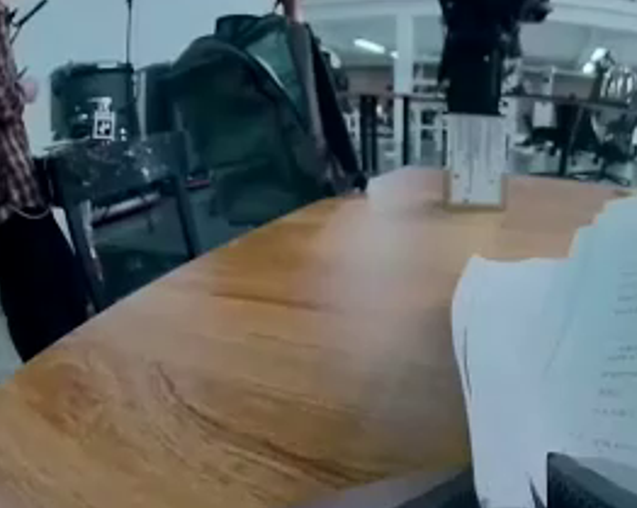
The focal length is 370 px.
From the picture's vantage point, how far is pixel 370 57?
5.555 metres

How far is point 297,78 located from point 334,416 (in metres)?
0.708

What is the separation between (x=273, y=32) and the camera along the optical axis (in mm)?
770

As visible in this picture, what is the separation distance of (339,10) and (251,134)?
591.2cm

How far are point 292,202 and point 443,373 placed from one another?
0.683 meters

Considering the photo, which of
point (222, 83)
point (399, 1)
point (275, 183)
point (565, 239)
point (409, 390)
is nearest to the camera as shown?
point (409, 390)

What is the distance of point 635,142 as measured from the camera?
7.527 feet

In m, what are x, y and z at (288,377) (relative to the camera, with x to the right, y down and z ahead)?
(-0.021, 0.071, 0.226)

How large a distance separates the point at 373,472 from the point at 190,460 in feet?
0.295

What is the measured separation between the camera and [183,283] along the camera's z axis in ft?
1.266

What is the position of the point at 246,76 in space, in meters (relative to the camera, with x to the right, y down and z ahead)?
(-0.150, -0.320, 0.714)

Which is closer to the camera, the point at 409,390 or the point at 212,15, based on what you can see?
the point at 409,390

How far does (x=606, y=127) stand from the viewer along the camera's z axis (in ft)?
7.658

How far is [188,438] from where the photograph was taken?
0.194m

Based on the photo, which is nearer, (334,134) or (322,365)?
(322,365)

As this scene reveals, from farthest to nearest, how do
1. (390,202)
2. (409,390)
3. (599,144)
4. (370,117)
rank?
1. (370,117)
2. (599,144)
3. (390,202)
4. (409,390)

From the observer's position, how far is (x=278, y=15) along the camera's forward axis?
767 millimetres

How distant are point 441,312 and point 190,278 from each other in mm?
251

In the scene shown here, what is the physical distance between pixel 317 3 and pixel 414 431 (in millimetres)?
6866

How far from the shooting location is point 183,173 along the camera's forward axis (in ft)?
5.189

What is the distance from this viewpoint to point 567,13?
13.421ft

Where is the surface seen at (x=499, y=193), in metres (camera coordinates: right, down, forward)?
(0.261, -0.098, 0.509)
